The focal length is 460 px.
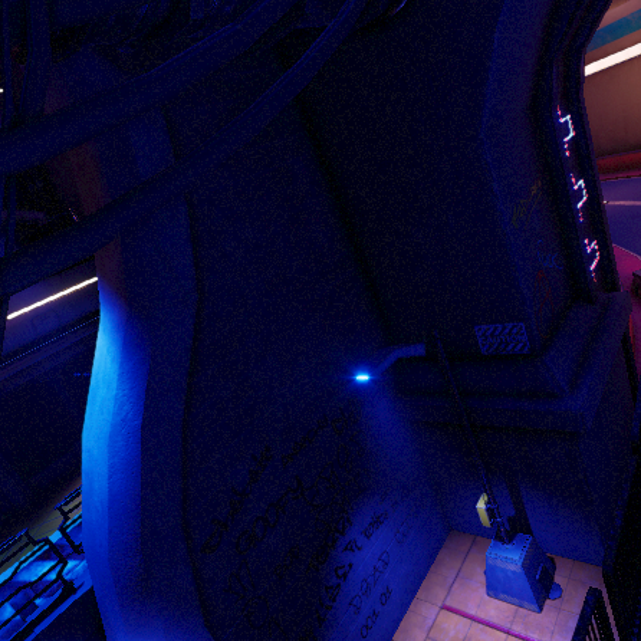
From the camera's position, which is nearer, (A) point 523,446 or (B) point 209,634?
(B) point 209,634

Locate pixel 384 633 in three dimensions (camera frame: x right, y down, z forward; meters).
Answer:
(1.27, 6.22, 8.82)

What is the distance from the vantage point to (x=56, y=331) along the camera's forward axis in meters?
11.9

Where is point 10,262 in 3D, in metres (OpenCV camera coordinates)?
(-1.52, -0.28, 2.31)

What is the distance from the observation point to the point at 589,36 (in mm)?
9267

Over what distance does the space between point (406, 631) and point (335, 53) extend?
35.4 feet

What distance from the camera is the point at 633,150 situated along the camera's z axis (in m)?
35.8

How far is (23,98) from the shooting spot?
2.61m

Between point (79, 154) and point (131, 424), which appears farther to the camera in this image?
point (79, 154)

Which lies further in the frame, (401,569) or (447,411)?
(401,569)

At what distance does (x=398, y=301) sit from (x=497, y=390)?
252 centimetres

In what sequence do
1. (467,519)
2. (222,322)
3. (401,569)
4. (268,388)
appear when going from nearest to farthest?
(222,322)
(268,388)
(401,569)
(467,519)

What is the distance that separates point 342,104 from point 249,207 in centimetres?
246

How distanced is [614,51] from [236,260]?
39.3 metres

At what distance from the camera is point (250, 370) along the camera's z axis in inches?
282

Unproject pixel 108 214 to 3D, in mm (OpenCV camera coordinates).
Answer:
(-1199, -591, 2668)

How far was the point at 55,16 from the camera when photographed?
9.26 feet

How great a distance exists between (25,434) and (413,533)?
999 centimetres

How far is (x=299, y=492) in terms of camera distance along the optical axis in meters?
7.63

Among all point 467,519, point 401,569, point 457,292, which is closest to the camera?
point 457,292

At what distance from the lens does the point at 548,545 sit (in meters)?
9.20

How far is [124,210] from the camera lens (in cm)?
273

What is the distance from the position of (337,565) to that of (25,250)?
7649 mm
